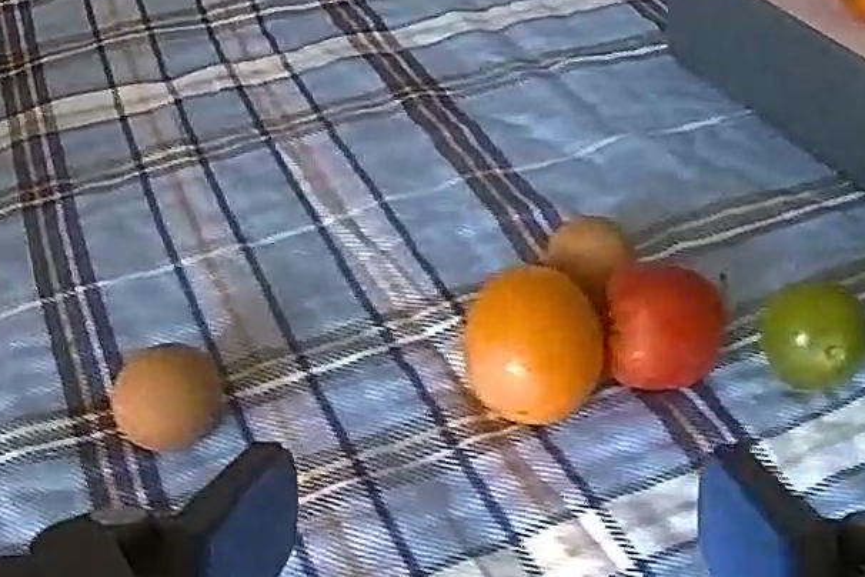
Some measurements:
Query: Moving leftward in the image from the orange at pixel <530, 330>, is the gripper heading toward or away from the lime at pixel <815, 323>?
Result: away from
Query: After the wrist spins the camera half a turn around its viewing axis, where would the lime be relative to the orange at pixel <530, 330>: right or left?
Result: left
